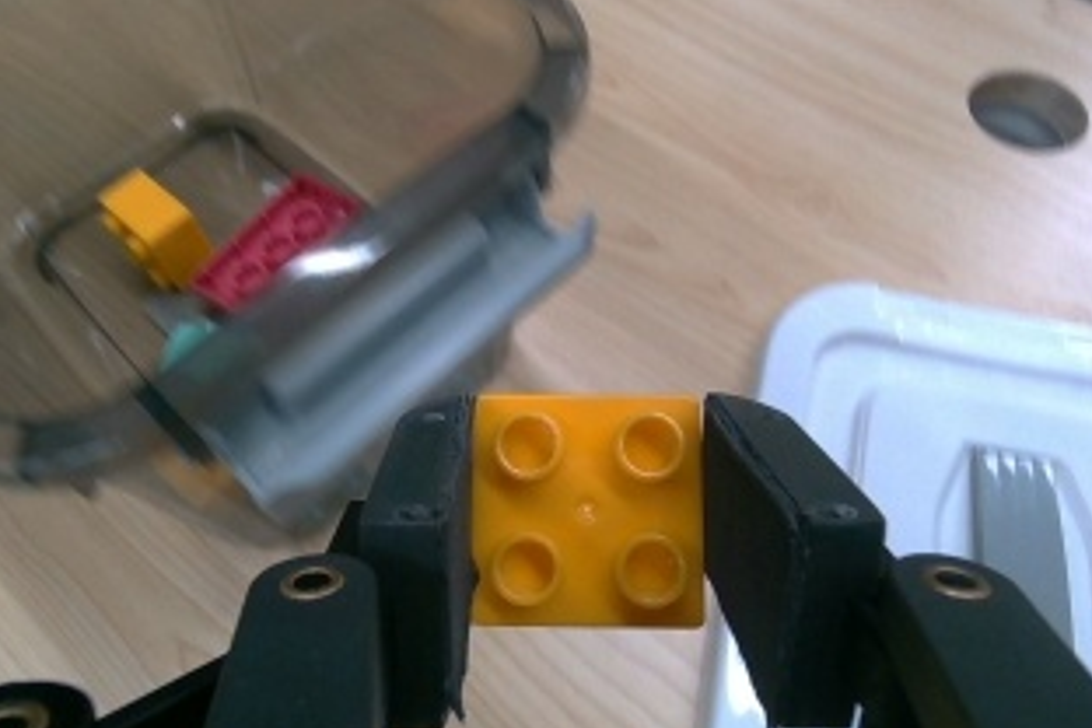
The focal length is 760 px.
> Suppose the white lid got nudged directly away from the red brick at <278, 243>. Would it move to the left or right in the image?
right
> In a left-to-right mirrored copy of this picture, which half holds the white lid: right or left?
left
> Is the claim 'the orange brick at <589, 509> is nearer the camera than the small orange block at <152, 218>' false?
no
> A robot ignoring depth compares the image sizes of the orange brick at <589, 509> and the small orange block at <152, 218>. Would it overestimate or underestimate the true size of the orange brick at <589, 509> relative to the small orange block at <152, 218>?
overestimate
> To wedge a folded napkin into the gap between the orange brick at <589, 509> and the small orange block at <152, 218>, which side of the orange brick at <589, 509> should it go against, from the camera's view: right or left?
left
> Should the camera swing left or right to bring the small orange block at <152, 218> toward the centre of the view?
left
